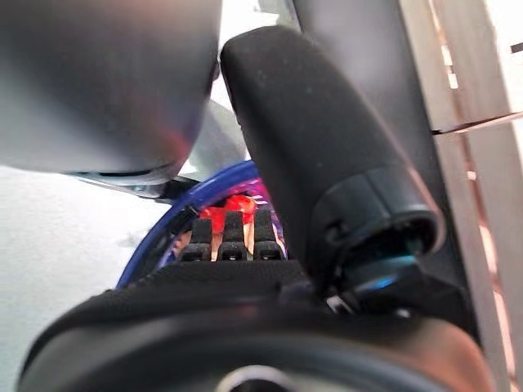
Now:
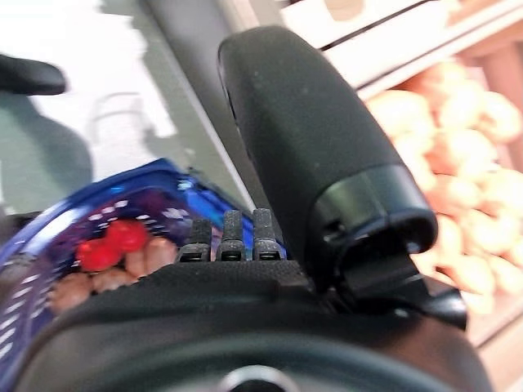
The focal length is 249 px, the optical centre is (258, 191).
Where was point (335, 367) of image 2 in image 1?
on the gripper
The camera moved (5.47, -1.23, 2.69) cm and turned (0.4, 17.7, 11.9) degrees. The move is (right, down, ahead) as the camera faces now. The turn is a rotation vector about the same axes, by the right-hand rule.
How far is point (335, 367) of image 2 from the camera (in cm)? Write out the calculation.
In image 1: it moves with the camera, so can't triangulate
Estimated depth ≈ 5.0 cm
